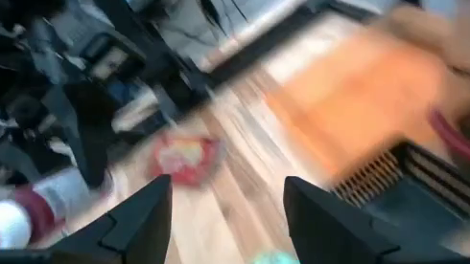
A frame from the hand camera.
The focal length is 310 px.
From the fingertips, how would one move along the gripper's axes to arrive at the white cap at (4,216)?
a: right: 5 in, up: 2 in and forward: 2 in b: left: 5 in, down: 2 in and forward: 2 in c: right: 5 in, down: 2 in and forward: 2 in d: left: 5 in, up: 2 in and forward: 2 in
b
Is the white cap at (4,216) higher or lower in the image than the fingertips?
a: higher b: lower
b
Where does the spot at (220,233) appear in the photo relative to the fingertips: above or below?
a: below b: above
a
